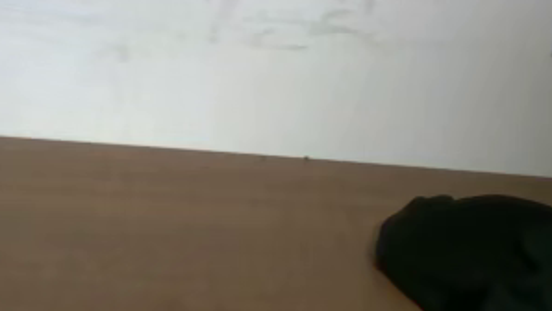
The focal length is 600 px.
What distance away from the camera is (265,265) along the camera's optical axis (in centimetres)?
44.6

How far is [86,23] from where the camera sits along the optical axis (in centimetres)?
57.1

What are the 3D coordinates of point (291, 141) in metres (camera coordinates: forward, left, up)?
(0.639, -0.015, 0.013)

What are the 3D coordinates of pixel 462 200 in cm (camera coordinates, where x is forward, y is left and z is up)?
(55.6, -16.4, -4.2)

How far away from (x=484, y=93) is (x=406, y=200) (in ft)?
0.484

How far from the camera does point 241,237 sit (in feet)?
1.561

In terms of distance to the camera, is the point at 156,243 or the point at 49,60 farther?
the point at 49,60

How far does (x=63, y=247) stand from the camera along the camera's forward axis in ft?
1.411

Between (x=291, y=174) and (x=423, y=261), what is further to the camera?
(x=291, y=174)

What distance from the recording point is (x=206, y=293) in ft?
1.324

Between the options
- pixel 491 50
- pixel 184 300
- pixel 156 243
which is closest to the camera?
pixel 184 300

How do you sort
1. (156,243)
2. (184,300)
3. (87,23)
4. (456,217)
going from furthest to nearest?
(87,23), (456,217), (156,243), (184,300)

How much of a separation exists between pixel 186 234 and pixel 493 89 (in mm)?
356

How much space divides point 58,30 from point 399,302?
398 millimetres

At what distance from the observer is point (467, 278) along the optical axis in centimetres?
44.4

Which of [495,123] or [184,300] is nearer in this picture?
[184,300]

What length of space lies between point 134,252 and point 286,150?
9.72 inches

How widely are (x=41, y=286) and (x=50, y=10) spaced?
293 mm

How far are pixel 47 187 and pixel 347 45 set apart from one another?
1.032ft

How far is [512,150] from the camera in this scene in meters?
0.668

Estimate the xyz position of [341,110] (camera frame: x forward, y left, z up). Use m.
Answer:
(0.631, -0.065, 0.045)

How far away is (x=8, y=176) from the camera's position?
52.2 centimetres

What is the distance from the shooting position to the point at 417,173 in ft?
2.120
